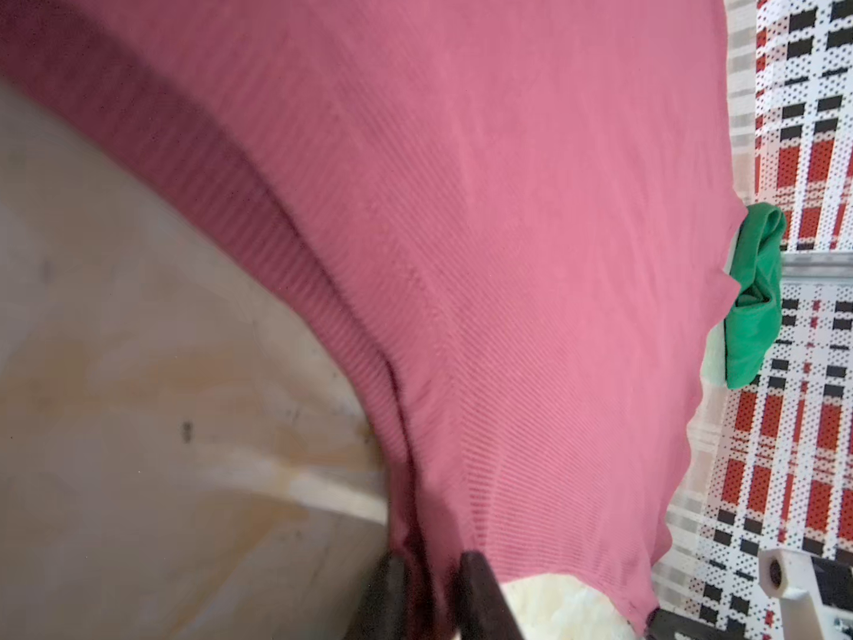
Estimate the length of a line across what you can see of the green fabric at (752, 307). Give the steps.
Real span ≈ 22.5 cm
Endpoints: (750, 382), (757, 204)
Span in the image = √((757 − 750)² + (382 − 204)²) = 178 px
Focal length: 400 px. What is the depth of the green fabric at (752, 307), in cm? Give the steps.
Depth = focal length × real span / span in the image = 400 × 22.5 / 178 = 50.6 cm
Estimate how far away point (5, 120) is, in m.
0.043
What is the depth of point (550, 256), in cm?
12.9
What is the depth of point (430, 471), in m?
0.093
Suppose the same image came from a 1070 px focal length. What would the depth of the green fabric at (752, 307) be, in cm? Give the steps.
Depth = focal length × real span / span in the image = 1070 × 22.5 / 178 = 135.3 cm
